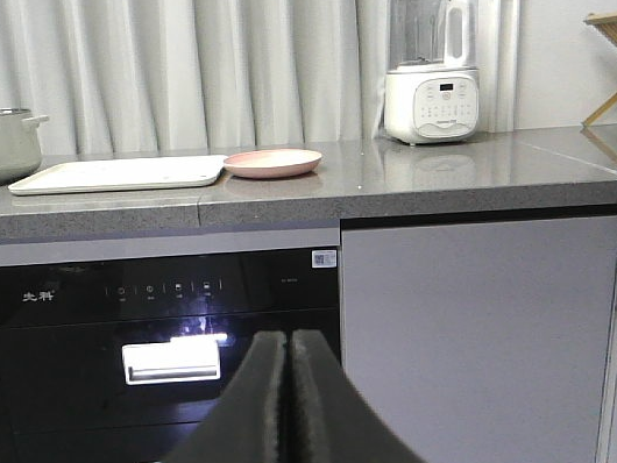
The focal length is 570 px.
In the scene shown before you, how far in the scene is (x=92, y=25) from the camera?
143.3 cm

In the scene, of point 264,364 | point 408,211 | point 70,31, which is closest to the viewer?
point 264,364

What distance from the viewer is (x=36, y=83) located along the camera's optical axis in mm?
1450

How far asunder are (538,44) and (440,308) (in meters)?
0.863

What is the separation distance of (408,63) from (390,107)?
0.116 meters

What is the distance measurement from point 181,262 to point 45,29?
856 millimetres

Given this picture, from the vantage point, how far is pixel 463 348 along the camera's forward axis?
40.37 inches

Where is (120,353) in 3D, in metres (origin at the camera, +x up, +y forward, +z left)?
(-0.212, 0.995, 0.327)

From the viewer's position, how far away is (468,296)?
0.996m

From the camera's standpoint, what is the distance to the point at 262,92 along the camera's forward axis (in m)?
1.517

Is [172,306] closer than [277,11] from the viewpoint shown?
Yes

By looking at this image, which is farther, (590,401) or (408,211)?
(590,401)

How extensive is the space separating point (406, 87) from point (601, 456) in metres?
0.844

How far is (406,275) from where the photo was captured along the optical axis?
0.979 m

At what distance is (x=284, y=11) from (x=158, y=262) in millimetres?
787

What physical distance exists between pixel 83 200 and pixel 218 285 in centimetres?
27.0

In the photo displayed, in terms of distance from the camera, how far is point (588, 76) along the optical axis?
152.8 cm

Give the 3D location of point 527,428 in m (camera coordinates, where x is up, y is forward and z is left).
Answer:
(-0.364, 1.083, -0.402)

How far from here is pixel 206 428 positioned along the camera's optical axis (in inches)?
3.14

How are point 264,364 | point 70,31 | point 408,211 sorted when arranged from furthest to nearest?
point 70,31
point 408,211
point 264,364

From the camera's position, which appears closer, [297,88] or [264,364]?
[264,364]

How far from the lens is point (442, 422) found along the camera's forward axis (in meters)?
1.070

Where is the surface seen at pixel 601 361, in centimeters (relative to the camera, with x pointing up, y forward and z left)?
(-23.0, 104.9, -51.8)
